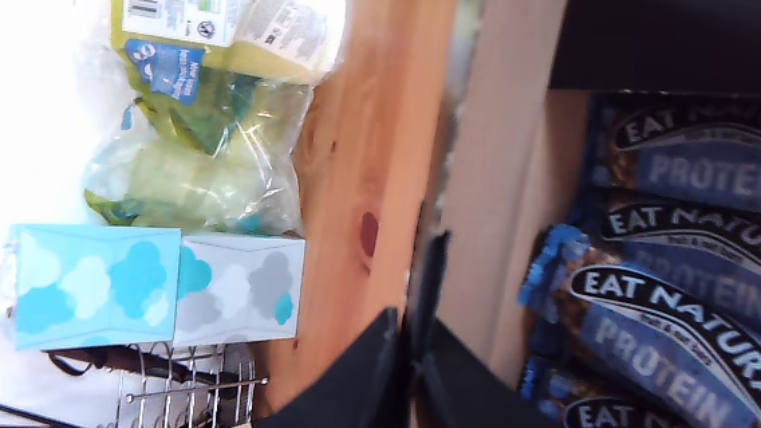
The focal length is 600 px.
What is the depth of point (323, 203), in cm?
58.4
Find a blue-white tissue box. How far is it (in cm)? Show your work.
Location: (95, 286)
Edge pixels: (96, 227), (96, 345)
Apparent span = 345 − 227 = 118 px
Real span ≈ 9.7 cm
Depth = focal length × real span ÷ apparent span = 600 × 9.7 ÷ 118 = 49.3 cm
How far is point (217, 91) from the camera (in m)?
0.525
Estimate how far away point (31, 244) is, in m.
0.490
